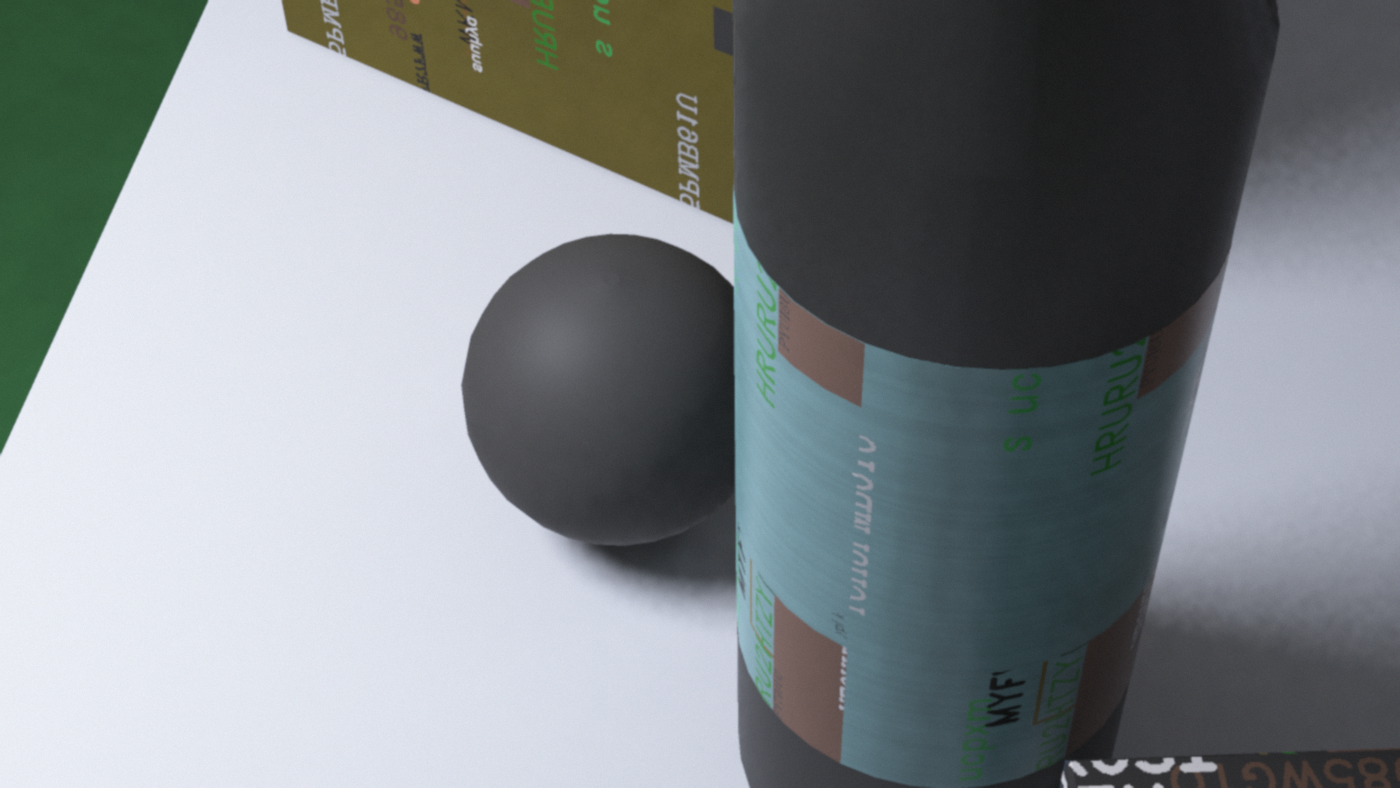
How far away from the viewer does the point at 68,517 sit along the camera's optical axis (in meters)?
0.477

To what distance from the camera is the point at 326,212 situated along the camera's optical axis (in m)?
0.543

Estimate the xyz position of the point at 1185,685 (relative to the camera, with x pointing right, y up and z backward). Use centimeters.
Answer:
(10.1, -6.1, -44.1)

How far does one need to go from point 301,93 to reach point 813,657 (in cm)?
27.7

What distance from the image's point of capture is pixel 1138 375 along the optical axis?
308 millimetres

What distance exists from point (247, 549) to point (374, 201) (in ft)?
0.376

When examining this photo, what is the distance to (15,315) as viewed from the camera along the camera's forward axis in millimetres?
1468

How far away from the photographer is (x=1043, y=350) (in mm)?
296

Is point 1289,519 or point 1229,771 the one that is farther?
point 1289,519

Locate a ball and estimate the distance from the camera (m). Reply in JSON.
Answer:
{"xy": [607, 389], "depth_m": 0.421}

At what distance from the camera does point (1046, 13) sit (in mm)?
263

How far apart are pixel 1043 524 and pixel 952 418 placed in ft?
0.098

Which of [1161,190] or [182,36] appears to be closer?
[1161,190]

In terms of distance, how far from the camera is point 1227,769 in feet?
1.111

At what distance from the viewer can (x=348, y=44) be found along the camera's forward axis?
0.580 metres

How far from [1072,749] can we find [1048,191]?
0.144m

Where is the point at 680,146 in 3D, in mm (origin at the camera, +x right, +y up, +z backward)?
(-5, 62, -529)

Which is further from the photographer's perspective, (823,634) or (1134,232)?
(823,634)
